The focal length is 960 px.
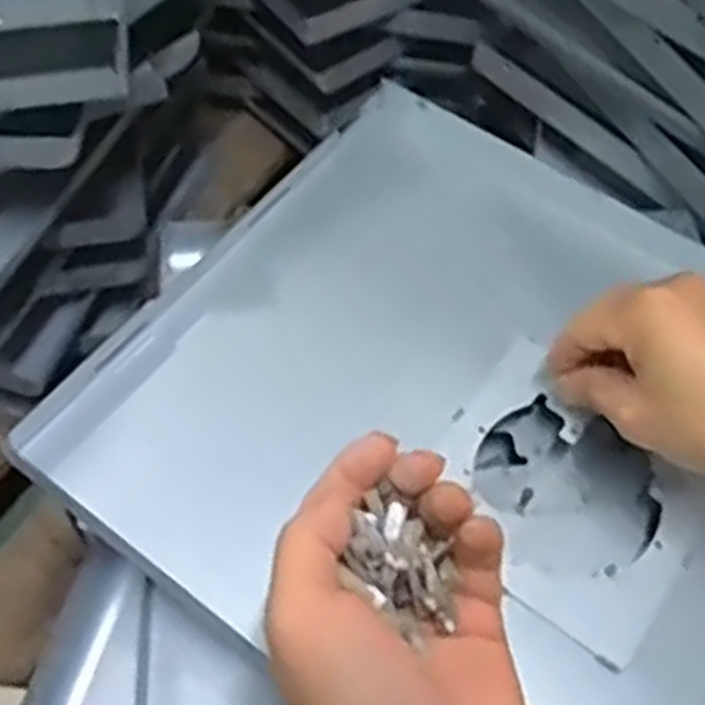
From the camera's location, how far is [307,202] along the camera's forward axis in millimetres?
584

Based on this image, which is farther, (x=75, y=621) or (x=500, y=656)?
(x=75, y=621)

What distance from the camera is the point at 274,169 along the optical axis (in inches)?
36.59

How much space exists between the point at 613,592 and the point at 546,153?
0.364 metres

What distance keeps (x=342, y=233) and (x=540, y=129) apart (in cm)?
21.0

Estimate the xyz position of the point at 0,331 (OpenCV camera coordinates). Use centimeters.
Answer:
(-24.5, -1.5, 66.4)

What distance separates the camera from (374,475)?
0.374m

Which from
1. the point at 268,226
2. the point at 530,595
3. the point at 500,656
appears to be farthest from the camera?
the point at 268,226

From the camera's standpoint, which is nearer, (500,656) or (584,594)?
(500,656)

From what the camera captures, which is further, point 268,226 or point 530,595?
point 268,226

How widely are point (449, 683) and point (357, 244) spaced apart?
0.318 metres

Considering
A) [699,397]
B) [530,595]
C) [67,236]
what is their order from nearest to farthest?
[699,397] < [530,595] < [67,236]

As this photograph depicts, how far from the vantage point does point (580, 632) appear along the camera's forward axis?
0.461 m

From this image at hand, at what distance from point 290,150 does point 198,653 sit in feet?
1.875

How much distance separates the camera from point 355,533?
0.363 metres

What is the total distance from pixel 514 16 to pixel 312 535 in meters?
0.449

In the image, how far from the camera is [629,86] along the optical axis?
615 mm

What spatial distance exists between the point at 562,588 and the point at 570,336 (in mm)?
121

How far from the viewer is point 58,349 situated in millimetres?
717

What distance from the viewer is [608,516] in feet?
1.700

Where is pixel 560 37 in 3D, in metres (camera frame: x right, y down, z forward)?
(0.140, -0.213, 0.641)

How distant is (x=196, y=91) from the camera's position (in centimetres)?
88.1

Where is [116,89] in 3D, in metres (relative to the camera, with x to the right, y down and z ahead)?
(-0.133, -0.149, 0.533)
